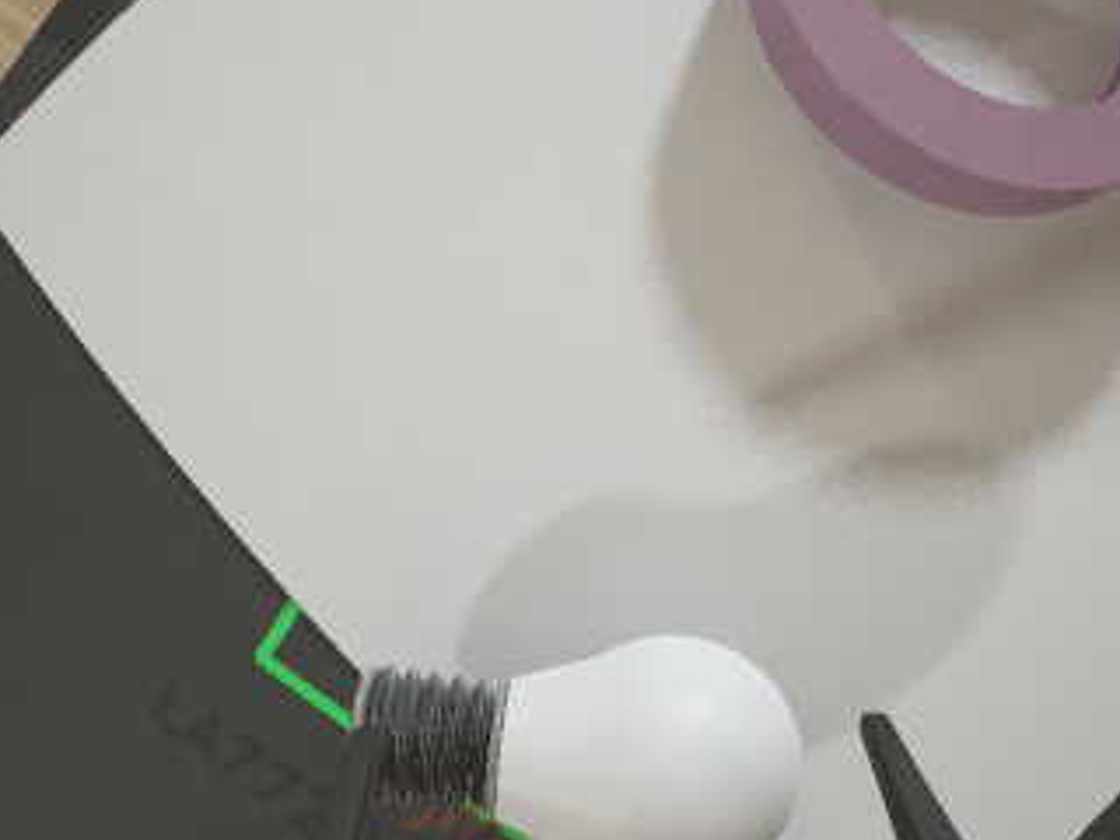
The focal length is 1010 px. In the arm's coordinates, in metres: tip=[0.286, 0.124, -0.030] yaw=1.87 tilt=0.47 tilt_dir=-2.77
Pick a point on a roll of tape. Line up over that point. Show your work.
Roll of tape: pixel (897, 89)
Spot straight below the gripper: (623, 722)
Gap right in the picture ≈ 0.053 m
Gap up in the picture ≈ 0.109 m
Picture right, in the arm's axes = (cos(yaw), sin(yaw)) = (cos(1.87), sin(1.87)) = (-0.295, 0.956)
Picture up, in the arm's axes = (-sin(yaw), cos(yaw)) = (-0.956, -0.295)
Move = gap right × picture right + gap up × picture up = 0.053 × (-0.295, 0.956) + 0.109 × (-0.956, -0.295) = (-0.120, 0.019) m
New position = tip + move = (0.286, 0.124) + (-0.120, 0.019) = (0.166, 0.143) m
Distance to move = √((-0.120)² + 0.019²) = 0.121 m
Lined up before moving (within 0.02 m)? 0.121 ≥ 0.02, so no
